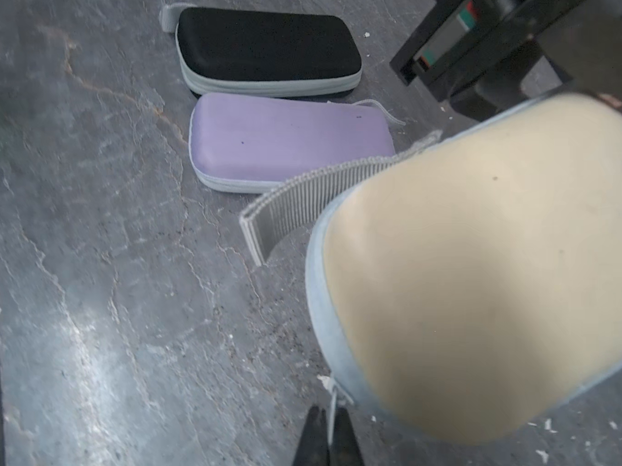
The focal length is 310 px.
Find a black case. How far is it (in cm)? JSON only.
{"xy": [266, 45], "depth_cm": 28.2}
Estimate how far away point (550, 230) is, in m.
0.087
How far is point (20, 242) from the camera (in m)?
0.210
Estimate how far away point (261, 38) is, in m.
0.284
